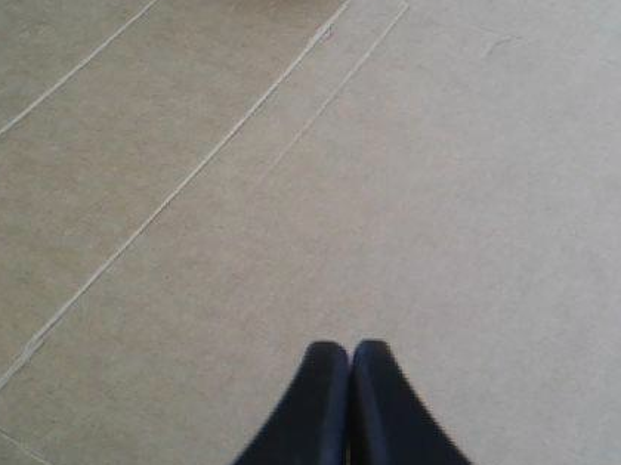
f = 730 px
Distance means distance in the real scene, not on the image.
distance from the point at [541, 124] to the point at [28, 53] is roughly 26 centimetres
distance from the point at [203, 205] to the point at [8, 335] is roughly 9 centimetres
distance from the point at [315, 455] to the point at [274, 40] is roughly 31 centimetres
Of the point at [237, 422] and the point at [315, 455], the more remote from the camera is the point at [237, 422].
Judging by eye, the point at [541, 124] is 32 centimetres from the camera.
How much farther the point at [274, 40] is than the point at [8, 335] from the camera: 9 centimetres.
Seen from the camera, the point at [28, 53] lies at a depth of 38 centimetres.
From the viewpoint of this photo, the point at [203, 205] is 31 centimetres away.
